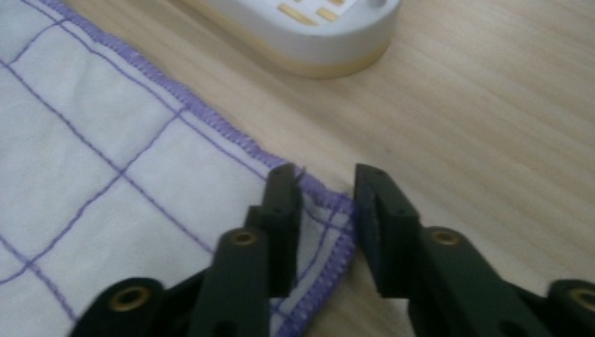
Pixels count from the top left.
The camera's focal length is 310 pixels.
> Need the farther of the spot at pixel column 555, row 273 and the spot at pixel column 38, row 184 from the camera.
The spot at pixel column 38, row 184.
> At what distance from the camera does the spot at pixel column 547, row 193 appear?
11.1 centimetres.
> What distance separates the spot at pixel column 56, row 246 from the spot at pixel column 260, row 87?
10.2 centimetres.
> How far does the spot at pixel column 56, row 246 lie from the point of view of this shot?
11.5 centimetres.
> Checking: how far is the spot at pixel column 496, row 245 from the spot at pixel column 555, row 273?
1.9 centimetres.
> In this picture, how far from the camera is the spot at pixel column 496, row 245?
10.6 centimetres.
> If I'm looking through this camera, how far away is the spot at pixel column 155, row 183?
12.3 centimetres.
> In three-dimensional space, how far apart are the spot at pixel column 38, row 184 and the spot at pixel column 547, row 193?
20.0 centimetres.
